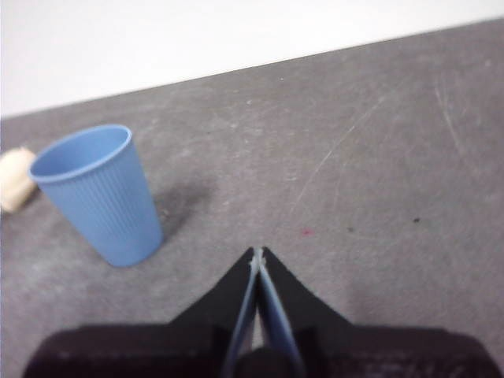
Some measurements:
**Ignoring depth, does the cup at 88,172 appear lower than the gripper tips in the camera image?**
No.

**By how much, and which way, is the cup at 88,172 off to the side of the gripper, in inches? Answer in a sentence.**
To line the gripper up with the cup at 88,172, it needs to move 4.8 in to the left.

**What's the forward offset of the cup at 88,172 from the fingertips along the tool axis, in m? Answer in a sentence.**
The fingertips would come level with the cup at 88,172 after a forward move of 0.128 m.

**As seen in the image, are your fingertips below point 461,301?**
No.

